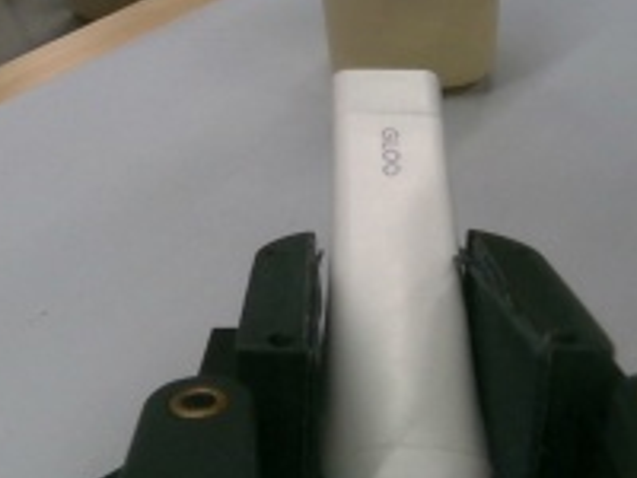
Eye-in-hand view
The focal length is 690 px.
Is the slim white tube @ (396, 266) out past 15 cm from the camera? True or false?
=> false
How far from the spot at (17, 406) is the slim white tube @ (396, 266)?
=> 19.3 cm
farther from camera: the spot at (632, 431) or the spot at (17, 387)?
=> the spot at (17, 387)
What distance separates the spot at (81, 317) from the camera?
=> 26.5 cm
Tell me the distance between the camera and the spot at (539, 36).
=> 38.3 cm
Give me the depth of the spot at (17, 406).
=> 23.6 cm
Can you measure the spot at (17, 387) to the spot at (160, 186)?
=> 11.5 cm
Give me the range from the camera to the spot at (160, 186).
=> 32.2 cm
